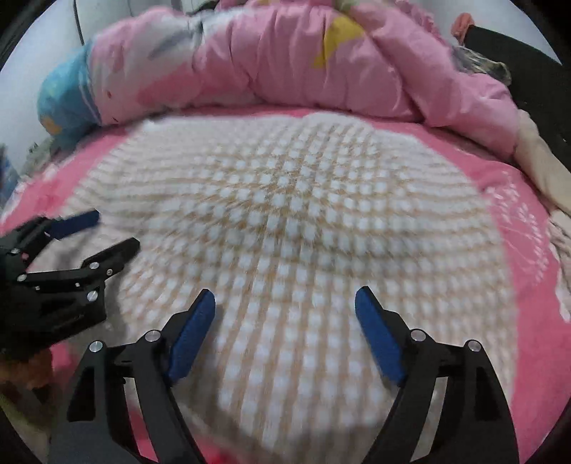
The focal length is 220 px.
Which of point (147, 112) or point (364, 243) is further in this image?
point (147, 112)

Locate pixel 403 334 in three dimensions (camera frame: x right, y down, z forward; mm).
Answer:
(48, 39, 72)

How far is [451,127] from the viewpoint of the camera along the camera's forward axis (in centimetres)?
25.0

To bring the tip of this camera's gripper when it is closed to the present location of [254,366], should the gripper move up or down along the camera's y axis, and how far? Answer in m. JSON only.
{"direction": "down", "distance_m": 0.026}

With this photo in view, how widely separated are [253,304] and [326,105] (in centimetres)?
33.0

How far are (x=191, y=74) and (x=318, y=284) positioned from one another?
1.216 ft

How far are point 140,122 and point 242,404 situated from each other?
568 mm

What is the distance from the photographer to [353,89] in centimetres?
27.0

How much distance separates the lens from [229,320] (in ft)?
0.35

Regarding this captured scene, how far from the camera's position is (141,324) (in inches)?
4.07

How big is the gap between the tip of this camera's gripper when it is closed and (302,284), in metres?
0.02

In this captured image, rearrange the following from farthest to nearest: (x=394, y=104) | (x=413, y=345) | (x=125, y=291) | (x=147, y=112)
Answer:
(x=147, y=112)
(x=394, y=104)
(x=125, y=291)
(x=413, y=345)

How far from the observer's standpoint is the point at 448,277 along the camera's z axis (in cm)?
10.6

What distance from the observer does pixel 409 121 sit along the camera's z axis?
285 millimetres

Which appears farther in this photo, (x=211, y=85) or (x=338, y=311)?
(x=211, y=85)

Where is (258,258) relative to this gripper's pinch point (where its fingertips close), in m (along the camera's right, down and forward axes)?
(-0.015, -0.024, 0.001)

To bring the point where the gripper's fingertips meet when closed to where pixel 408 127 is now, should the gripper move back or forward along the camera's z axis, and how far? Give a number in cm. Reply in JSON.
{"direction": "forward", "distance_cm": 14.6}

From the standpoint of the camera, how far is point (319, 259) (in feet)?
0.42

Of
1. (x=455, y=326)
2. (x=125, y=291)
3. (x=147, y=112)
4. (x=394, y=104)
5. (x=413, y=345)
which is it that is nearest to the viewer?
(x=413, y=345)

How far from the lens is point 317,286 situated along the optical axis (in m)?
0.12

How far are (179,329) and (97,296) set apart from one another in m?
0.07

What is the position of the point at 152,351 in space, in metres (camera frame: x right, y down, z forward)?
(-0.048, 0.042, 0.062)

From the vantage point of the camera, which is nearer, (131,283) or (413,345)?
(413,345)

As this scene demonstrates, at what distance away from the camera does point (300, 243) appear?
13.5 centimetres

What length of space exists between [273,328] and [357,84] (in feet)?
1.11

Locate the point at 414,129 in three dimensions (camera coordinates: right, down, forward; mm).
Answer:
(209, -171, 273)

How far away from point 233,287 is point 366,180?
12.2 centimetres
